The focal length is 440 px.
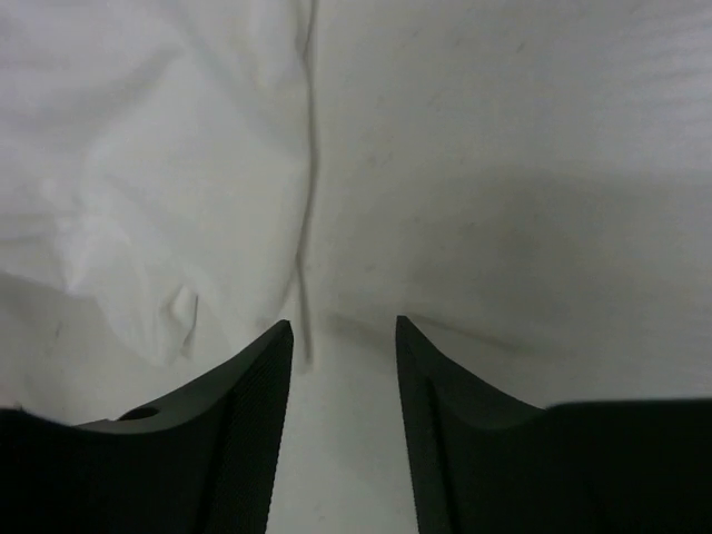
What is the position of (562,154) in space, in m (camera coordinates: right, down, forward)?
(0.055, -0.032, 0.118)

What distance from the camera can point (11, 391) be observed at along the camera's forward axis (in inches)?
18.51

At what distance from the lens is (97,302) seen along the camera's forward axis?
0.300m

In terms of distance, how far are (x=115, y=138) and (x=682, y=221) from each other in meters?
0.269

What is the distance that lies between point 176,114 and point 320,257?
0.356 ft

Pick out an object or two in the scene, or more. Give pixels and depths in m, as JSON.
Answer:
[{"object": "fabric", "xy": [145, 167], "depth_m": 0.236}]

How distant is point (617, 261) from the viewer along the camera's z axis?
0.115 metres

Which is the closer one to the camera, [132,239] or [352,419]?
[352,419]

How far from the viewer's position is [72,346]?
0.345 metres

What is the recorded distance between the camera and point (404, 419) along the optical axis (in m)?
0.124

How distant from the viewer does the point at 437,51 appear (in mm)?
132

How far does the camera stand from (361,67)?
0.148 meters

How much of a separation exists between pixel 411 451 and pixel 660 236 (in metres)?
0.082

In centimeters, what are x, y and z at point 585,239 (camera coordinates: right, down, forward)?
(6.2, -0.9, 11.9)

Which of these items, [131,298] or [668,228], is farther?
[131,298]

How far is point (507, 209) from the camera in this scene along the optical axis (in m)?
0.129

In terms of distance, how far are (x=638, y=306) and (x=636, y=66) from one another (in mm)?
60
